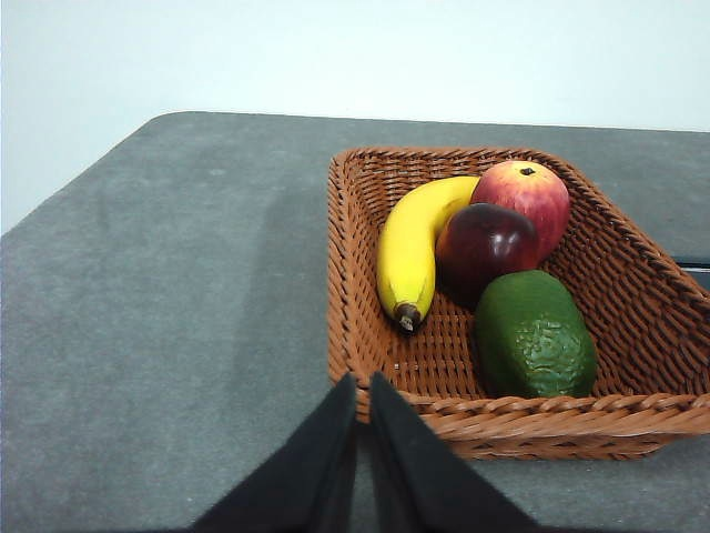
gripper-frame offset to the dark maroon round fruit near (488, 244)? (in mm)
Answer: 73 mm to the right, 21 mm down, 178 mm forward
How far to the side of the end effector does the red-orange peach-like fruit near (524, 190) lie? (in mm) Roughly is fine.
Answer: 106 mm to the right
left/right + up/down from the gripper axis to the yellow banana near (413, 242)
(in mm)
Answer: 31 mm to the right, 26 mm down
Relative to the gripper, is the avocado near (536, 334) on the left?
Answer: no
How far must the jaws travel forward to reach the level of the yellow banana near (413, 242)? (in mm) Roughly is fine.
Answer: 198 mm
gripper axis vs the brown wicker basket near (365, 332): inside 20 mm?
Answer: no
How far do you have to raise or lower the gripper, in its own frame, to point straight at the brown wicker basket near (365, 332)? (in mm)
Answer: 45 mm down
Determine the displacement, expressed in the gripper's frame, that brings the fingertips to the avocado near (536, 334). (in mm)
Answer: 79 mm to the right, 41 mm down, 104 mm forward
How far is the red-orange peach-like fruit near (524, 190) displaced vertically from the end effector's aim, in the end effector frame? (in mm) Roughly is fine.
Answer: 1 mm up
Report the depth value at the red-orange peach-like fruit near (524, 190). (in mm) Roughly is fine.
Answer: 336 mm
